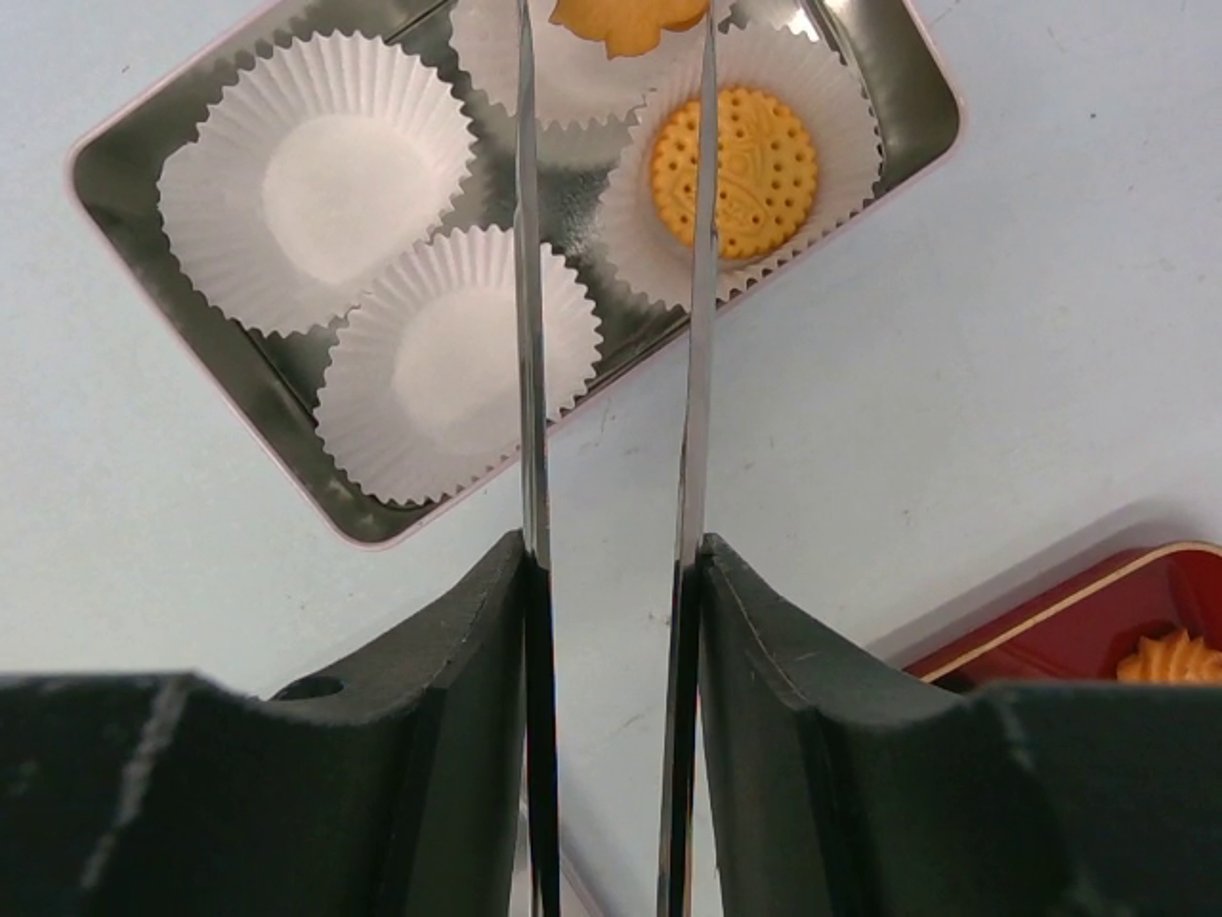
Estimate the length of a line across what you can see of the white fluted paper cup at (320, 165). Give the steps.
True size: about 8.2 cm
Opposite edges: (193, 284), (427, 68)
Apparent size = sqrt((427 - 193)^2 + (284 - 68)^2) = 318 px
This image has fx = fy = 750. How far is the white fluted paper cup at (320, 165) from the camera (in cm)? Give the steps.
Distance from the camera = focal length * true size / apparent size = 750 * 8.2 / 318 = 19.3 cm
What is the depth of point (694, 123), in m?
0.208
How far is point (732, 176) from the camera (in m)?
0.211
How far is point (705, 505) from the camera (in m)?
0.242
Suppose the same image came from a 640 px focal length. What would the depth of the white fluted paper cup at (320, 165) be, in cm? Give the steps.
Distance from the camera = focal length * true size / apparent size = 640 * 8.2 / 318 = 16.5 cm
